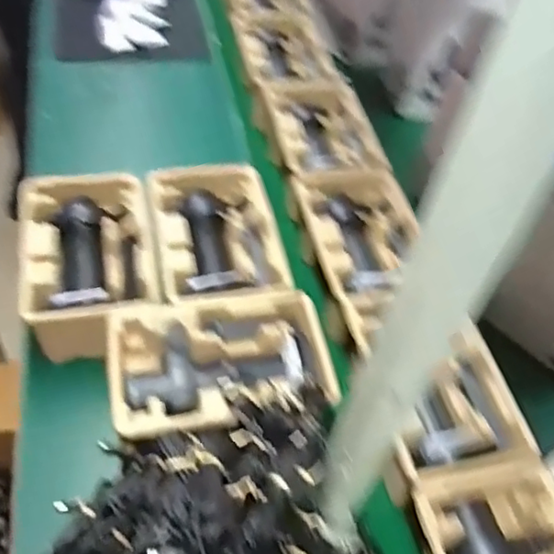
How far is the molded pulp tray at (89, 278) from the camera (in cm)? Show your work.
Edge pixels: (90, 174), (89, 357)
True size ≈ 22.7 cm
Apparent size = √((90 − 89)² + (357 − 174)²) = 183 px
Focal length ≈ 610 px
Distance = focal length × true size / apparent size = 610 × 22.7 / 183 = 75.7 cm
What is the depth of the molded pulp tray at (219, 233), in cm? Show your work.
Edge pixels: (207, 164), (229, 297)
True size ≈ 17.1 cm
Apparent size = √((229 − 207)² + (297 − 164)²) = 135 px
Distance = focal length × true size / apparent size = 610 × 17.1 / 135 = 77.3 cm
